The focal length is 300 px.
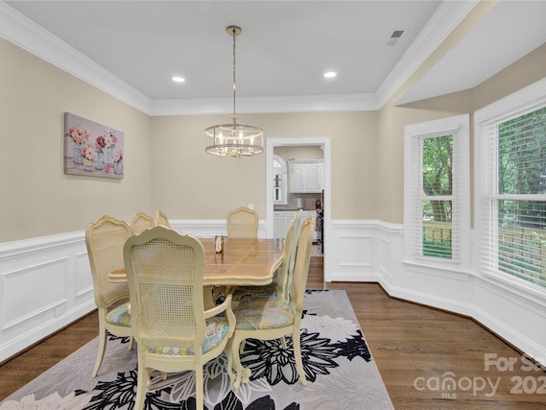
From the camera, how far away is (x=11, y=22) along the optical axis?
2.38 metres

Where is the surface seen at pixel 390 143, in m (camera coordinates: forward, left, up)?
(3.86, -1.53, 0.80)

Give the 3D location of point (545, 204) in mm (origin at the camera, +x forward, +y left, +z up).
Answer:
(2254, -2093, 7)

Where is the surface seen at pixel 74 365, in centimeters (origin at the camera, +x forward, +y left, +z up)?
(226, 150, -121)

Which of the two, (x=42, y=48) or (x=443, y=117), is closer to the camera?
(x=42, y=48)

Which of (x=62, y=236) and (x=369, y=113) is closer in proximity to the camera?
(x=62, y=236)

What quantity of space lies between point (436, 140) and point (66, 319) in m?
4.37

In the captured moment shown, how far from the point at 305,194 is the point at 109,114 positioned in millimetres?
5291

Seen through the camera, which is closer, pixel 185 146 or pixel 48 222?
pixel 48 222

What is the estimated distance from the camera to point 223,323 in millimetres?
1843

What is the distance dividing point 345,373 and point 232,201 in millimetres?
2971

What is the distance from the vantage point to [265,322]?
1917mm

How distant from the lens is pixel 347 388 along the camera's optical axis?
1.96 m

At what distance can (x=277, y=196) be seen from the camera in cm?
789

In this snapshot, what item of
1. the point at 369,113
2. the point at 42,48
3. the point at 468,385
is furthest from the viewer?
the point at 369,113

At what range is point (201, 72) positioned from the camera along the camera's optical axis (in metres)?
3.50

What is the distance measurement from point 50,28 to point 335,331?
3.70 meters

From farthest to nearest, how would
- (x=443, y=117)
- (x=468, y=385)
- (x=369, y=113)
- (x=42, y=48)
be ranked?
1. (x=369, y=113)
2. (x=443, y=117)
3. (x=42, y=48)
4. (x=468, y=385)

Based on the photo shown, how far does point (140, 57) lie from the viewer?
3.13m

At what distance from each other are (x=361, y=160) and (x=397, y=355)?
2746 mm

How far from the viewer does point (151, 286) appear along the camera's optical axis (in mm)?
1540

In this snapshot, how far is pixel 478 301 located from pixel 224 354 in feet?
8.30

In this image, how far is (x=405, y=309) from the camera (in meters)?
3.30
